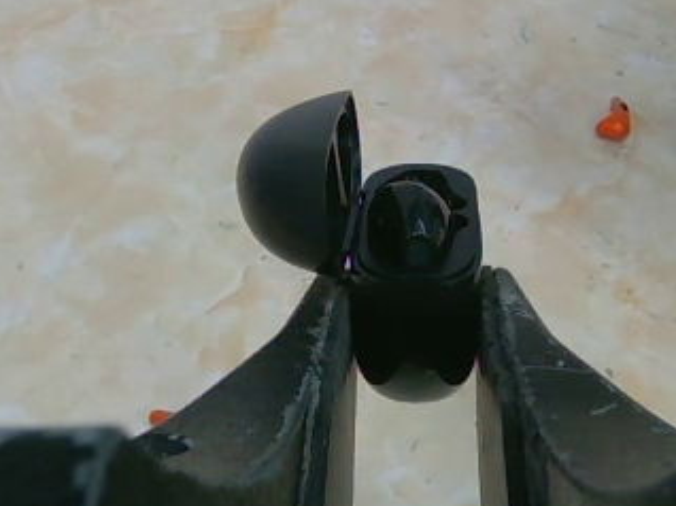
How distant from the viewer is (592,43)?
446mm

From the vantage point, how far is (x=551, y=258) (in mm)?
348

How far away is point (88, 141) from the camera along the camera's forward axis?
39.1 centimetres

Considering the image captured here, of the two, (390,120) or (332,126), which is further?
(390,120)

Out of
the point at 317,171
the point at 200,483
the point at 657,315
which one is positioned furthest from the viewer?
the point at 657,315

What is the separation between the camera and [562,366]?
10.0 centimetres

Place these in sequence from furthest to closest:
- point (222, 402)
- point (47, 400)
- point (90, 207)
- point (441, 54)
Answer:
point (441, 54) → point (90, 207) → point (47, 400) → point (222, 402)

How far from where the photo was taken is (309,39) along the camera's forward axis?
0.444 metres

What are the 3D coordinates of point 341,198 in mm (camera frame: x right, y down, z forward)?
(1, -8, 128)

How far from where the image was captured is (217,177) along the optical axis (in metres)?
0.377

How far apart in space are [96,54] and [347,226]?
0.342m

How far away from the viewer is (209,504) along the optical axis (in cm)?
4.5

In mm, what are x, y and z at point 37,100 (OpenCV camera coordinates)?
(-144, -74, 409)

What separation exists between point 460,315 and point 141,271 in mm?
240

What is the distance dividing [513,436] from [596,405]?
1.2cm

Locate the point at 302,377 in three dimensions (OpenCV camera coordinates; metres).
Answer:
(-0.004, 0.014, 0.098)

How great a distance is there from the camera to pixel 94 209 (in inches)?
14.37

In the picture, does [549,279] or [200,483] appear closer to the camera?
[200,483]

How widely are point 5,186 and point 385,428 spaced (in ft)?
0.653

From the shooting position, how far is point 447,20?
457mm

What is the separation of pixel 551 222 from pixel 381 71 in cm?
12.7

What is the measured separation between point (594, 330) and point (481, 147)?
0.109m

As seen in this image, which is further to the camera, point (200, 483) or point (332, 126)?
point (332, 126)
